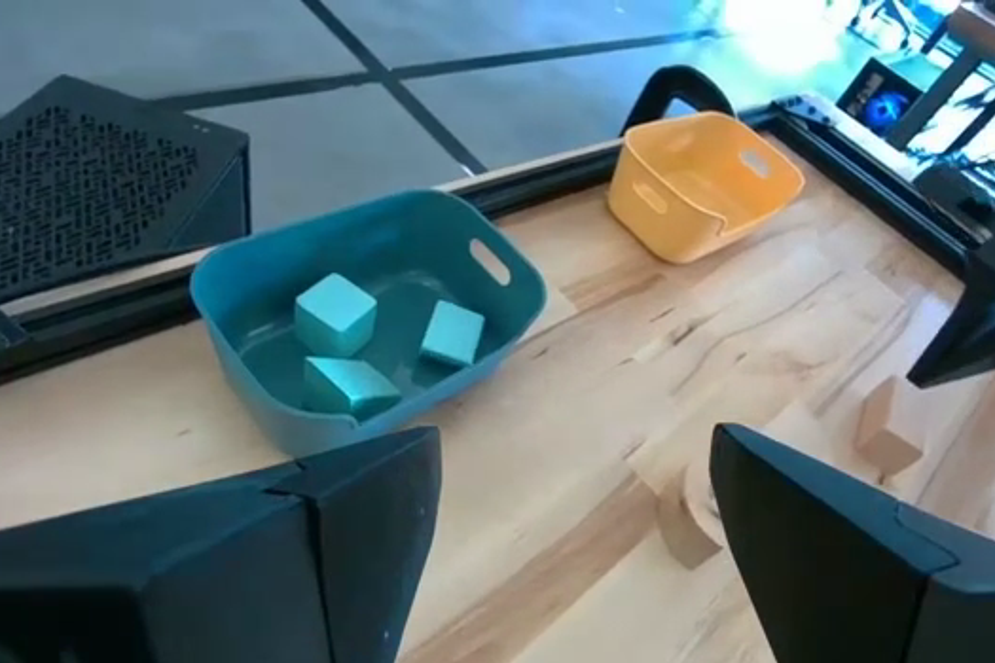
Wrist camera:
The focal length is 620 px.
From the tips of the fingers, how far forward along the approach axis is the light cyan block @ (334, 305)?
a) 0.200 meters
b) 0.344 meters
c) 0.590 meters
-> a
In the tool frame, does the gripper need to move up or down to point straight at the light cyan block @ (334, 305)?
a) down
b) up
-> a
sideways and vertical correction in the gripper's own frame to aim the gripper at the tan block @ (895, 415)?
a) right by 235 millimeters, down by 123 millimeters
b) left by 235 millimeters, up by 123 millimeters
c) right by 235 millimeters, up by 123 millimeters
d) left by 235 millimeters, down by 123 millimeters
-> a
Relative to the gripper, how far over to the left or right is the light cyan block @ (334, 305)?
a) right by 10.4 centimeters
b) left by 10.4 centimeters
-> b
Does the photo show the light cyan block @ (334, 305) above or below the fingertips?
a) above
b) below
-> a
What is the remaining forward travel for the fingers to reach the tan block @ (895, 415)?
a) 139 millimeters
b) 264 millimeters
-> b
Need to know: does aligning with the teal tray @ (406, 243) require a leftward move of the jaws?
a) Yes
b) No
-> a
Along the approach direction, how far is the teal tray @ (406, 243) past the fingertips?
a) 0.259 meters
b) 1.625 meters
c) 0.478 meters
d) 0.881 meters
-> a
